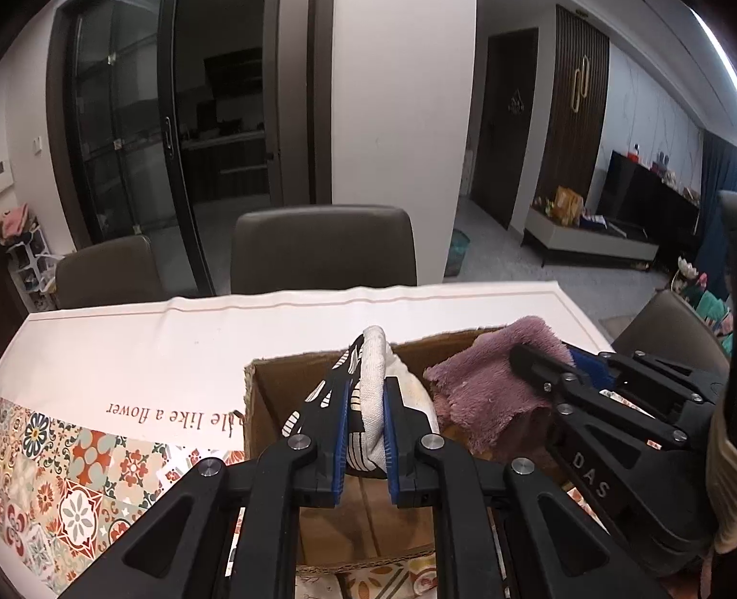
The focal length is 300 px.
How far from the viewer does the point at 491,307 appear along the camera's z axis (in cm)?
50.4

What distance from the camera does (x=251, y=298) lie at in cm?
49.9

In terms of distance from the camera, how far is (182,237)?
4.283 ft

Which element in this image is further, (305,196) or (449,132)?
(305,196)

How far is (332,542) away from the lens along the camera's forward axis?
205 mm

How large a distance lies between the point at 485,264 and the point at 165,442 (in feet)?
7.161

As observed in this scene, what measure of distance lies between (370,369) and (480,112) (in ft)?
12.143

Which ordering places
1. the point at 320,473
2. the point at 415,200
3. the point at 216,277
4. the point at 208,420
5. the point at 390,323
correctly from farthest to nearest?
1. the point at 216,277
2. the point at 415,200
3. the point at 390,323
4. the point at 208,420
5. the point at 320,473

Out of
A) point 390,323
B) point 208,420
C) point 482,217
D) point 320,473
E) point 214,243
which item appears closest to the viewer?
point 320,473

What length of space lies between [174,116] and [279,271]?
1122 millimetres

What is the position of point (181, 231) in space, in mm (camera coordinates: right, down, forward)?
(-965, -361, 1285)

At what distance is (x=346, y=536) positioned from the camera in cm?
21.1

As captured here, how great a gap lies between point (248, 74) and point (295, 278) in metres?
3.250

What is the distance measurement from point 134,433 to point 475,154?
3.720 metres

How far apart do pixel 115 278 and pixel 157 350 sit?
273 millimetres

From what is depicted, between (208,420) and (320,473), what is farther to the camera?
(208,420)

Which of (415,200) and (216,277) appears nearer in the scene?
(415,200)

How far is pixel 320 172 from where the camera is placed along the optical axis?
116.6 cm

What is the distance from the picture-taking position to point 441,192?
4.209 ft

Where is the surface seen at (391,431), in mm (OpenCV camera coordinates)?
(7, 40, 82)

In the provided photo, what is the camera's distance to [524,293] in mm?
546

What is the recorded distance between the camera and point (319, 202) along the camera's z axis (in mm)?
1253

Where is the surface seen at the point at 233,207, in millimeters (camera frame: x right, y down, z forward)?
(-1424, -985, 2800)
